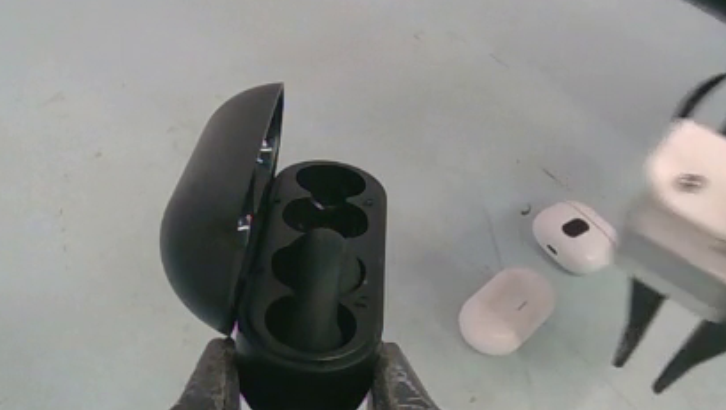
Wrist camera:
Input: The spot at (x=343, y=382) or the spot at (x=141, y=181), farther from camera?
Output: The spot at (x=141, y=181).
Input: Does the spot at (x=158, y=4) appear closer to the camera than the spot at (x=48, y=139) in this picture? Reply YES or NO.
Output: NO.
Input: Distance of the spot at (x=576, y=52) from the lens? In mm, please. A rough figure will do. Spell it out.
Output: Six hundred eighty-seven millimetres.
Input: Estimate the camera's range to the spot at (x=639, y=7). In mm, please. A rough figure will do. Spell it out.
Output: Seven hundred sixty millimetres.
